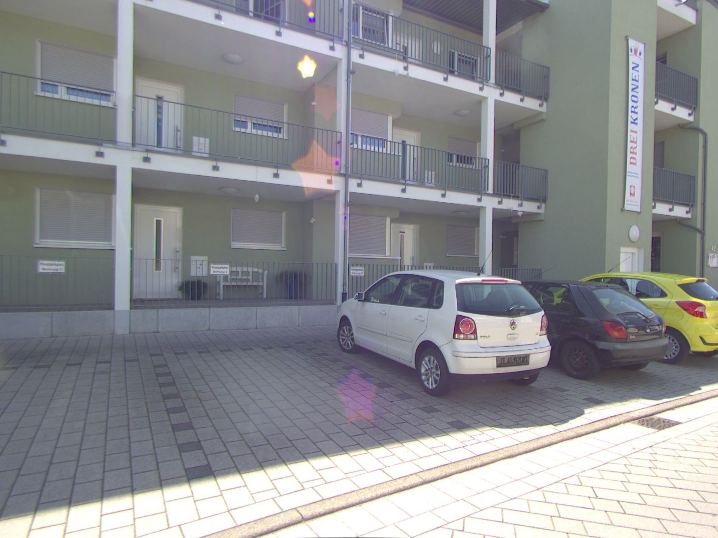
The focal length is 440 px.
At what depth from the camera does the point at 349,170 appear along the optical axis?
1253cm

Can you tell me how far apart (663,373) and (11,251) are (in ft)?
39.0

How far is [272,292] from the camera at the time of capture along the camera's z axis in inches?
475

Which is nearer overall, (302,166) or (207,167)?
(207,167)

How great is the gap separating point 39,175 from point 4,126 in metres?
1.69

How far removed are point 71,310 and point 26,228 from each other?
2330 mm

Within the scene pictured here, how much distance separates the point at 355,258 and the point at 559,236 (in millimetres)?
6254

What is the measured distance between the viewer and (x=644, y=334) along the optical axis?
643cm

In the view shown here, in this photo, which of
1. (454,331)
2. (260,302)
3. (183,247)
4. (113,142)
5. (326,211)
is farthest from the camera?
(326,211)

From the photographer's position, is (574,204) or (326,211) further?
(574,204)

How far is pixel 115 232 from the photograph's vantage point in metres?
8.33

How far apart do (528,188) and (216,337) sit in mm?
11084

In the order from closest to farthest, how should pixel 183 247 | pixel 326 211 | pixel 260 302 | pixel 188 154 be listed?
pixel 188 154
pixel 260 302
pixel 183 247
pixel 326 211

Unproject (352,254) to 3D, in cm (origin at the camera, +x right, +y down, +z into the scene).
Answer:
(-18, -40, 1264)

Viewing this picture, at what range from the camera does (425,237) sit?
48.3 feet

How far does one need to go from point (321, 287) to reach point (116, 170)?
567 centimetres

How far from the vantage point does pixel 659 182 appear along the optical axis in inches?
543

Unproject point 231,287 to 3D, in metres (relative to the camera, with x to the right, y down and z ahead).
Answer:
(-3.39, 0.47, 11.72)

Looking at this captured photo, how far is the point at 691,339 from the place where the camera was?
7.52 meters

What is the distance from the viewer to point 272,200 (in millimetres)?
12221

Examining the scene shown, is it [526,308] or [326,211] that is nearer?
[526,308]

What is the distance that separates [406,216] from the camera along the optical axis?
14375 millimetres

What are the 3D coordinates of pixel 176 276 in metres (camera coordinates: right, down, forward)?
(-4.63, 0.18, 11.15)
